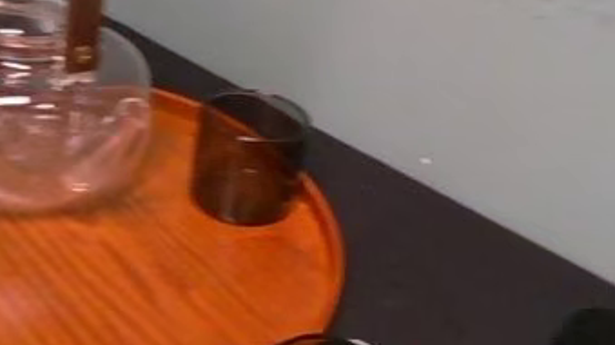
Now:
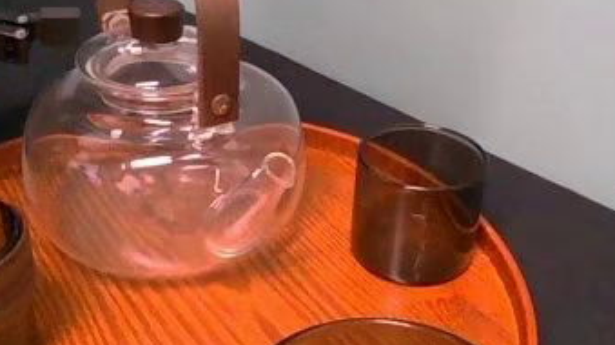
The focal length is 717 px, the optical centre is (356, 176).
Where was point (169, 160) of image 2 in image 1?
[28, 101]
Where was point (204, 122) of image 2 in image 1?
[66, 69]
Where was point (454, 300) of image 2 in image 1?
[277, 238]
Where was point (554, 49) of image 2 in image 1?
[372, 40]
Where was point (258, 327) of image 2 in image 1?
[108, 256]
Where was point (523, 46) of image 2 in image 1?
[346, 35]
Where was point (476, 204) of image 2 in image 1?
[299, 163]
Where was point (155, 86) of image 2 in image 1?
[17, 34]
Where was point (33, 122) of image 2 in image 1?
out of view
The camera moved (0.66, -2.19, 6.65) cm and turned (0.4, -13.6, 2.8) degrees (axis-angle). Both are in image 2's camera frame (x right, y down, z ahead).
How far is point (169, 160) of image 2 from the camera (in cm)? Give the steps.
Match in image 1: (28, 101)
Lens distortion: small
Without the rotation = (28, 101) rotated by (-0.4, 13.6, -2.8) degrees = (214, 122)
Parallax in x = 214 − 169 = 45 px
Pixels from centre = 214 − 356 = -142 px
Depth = (focal length × move right − pixels from centre × move ahead) / parallax = (717 × 0.66 − (-142) × 6.65) / 45 = (473.22 − (-944.3)) / 45 = 1417.52 / 45 = 31.5 cm
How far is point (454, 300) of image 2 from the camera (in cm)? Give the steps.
Match in image 1: (277, 238)
Lens distortion: small
Without the rotation = (277, 238) rotated by (-0.4, 13.6, -2.8) degrees = (451, 243)
Parallax in y = 243 − 300 = -57 px
Pixels from centre = 243 − 176 = 67 px
Depth = (focal length × move down − pixels from centre × move ahead) / parallax = (717 × (-2.19) − 67 × 6.65) / (-57) = (-1570.23 − 445.55) / (-57) = -2015.78 / (-57) = 35.4 cm
